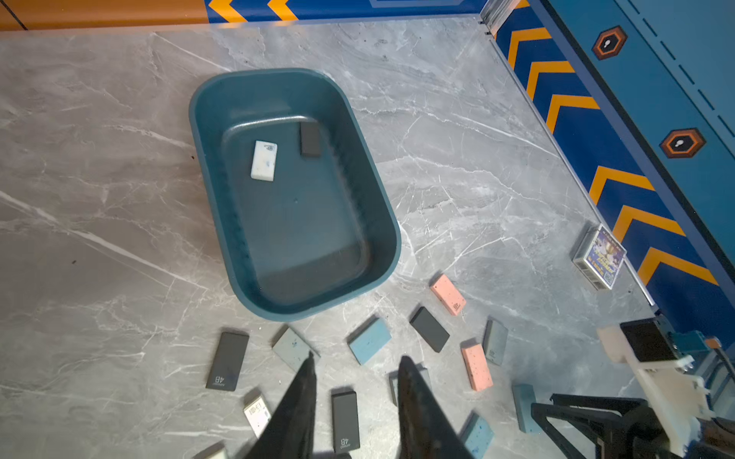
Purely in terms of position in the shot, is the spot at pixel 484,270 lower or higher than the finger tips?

higher

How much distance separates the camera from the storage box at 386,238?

~11.0 in

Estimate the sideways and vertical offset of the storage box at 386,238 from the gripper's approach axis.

right 1.1 in, then down 2.0 in

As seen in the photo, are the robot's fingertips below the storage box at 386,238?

yes

